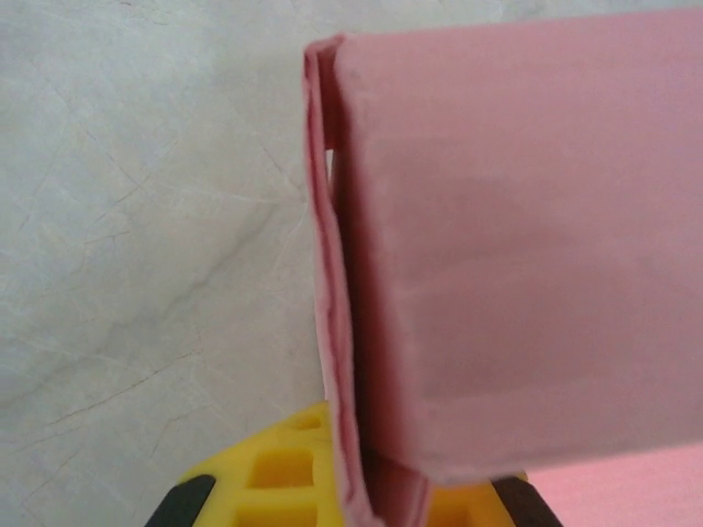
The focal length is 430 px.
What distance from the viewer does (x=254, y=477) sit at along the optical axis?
0.066 meters

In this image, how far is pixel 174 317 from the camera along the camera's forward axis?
0.427 ft

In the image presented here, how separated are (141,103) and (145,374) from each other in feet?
0.296

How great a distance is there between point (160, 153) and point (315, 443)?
11.2 centimetres

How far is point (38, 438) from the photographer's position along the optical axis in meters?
0.120

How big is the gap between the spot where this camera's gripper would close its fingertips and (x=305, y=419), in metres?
0.015

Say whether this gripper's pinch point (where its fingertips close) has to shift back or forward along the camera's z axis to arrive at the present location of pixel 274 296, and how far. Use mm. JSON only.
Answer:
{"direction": "forward", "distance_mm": 41}

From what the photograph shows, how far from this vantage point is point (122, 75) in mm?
148

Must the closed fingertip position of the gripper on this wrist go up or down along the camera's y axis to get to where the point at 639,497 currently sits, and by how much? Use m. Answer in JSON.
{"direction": "down", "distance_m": 0.040}

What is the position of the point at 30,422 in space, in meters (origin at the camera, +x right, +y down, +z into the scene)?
(-0.089, 0.044, 0.120)

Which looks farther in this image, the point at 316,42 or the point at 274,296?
the point at 316,42

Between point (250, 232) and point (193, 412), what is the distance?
2.23 inches

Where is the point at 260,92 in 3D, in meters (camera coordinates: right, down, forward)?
(-0.030, -0.060, 0.150)

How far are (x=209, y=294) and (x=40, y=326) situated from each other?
0.164 ft

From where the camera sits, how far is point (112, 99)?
14.5cm

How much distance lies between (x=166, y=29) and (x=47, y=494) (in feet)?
0.502

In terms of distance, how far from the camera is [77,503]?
0.117 metres

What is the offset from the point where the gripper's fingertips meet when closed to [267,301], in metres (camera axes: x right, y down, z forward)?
(-0.025, -0.024, 0.041)

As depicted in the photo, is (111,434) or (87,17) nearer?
(111,434)

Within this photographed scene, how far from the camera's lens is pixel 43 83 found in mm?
145

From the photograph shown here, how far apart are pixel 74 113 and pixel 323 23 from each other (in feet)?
0.305

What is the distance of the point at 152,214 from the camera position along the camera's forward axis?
0.450ft

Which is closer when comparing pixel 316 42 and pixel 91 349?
pixel 91 349

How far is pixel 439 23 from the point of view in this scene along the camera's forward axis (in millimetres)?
163

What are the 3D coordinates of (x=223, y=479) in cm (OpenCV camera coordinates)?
(-1.8, 3.1, 6.2)
